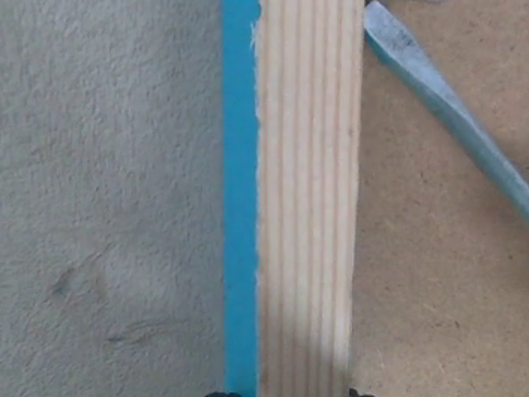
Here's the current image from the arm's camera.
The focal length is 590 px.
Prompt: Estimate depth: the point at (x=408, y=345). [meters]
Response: Close to 0.106 meters.

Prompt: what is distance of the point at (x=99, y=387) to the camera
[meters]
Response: Close to 0.095 meters.

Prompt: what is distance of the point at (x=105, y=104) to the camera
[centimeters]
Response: Depth: 8.8 centimeters.

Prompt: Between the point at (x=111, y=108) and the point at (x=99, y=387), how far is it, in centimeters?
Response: It comes to 4.5 centimeters.

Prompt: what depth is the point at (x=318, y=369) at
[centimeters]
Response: It's roughly 8.0 centimeters from the lens.

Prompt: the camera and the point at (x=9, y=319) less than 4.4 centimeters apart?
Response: no

